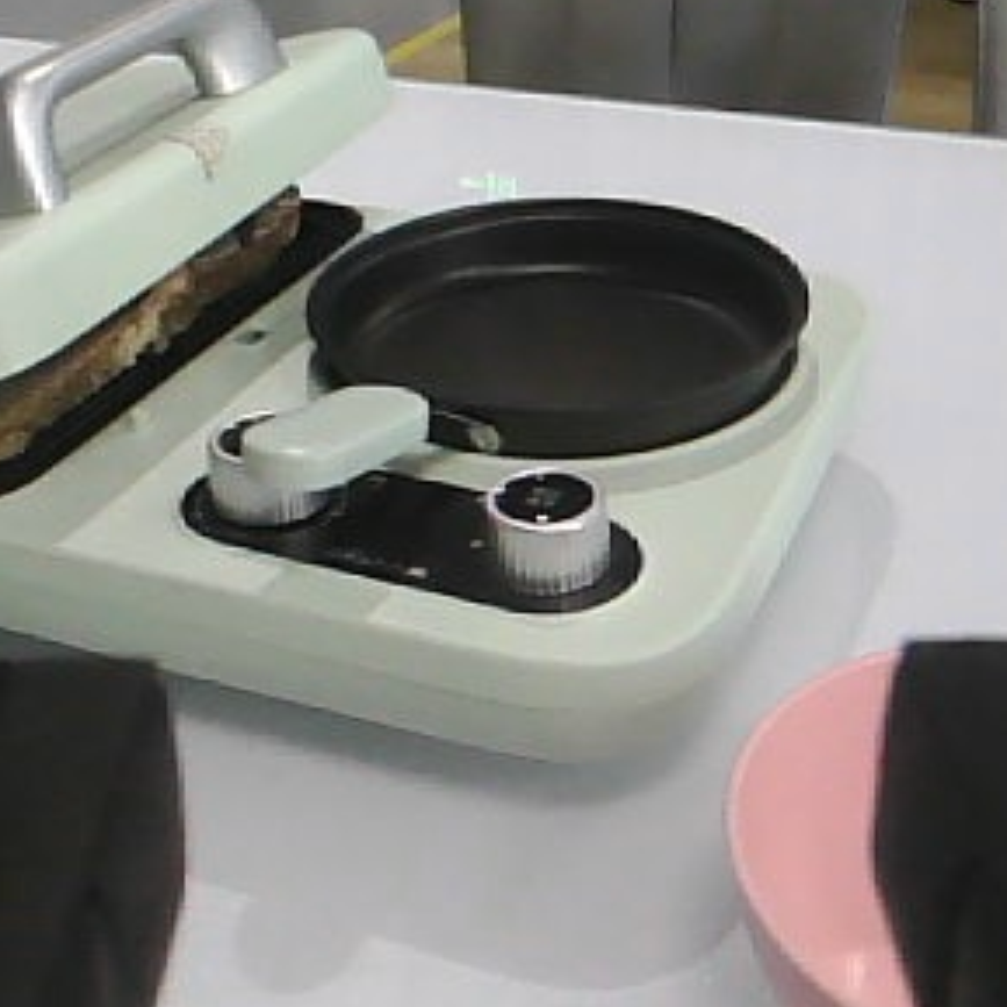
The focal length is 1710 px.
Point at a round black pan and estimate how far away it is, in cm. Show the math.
Pixel: (580, 325)
Endpoints: (311, 327), (803, 327)
Size in pixels = 803 - 311 = 492 px
True size ≈ 15.6 cm
Depth = focal length × true size / size in pixels = 1710 × 15.6 / 492 = 54.2 cm
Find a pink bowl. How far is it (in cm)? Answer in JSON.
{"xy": [803, 782], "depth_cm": 38.7}
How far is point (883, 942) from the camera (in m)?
0.39
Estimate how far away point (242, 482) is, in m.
0.46
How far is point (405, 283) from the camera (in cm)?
60.2
